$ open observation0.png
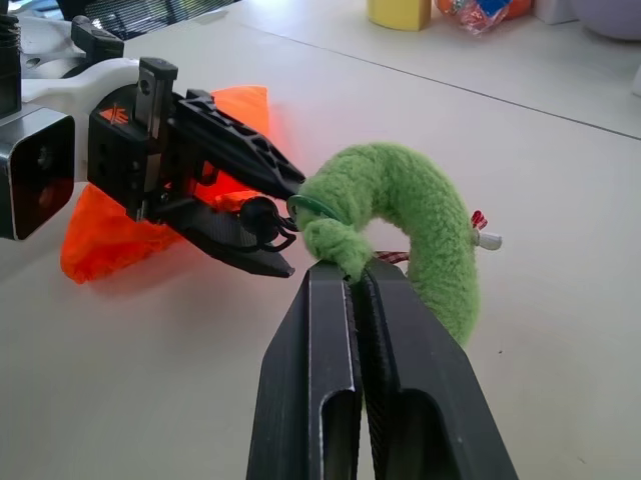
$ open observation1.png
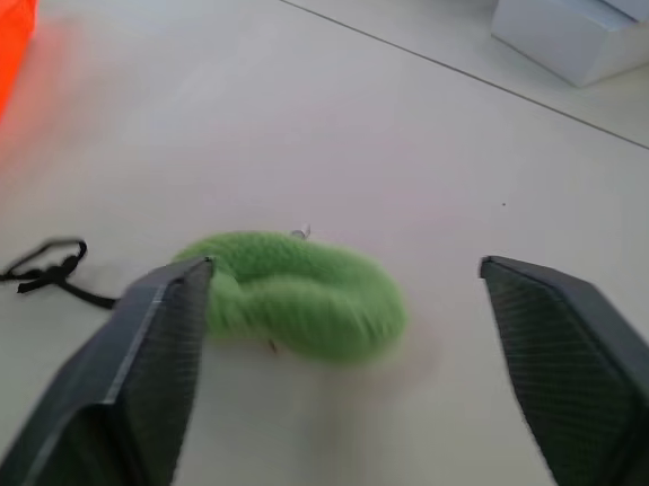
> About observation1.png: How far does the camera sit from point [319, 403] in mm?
132
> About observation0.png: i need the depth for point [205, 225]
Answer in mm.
192
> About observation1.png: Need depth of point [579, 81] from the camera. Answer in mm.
272
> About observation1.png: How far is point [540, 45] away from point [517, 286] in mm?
251
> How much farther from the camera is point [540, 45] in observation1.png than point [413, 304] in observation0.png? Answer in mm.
206
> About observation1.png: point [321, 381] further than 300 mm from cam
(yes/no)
No
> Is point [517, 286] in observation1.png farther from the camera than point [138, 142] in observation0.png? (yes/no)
No
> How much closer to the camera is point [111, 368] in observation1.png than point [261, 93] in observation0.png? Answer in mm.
281
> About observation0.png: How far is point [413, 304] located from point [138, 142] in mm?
144
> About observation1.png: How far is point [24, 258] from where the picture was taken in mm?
166
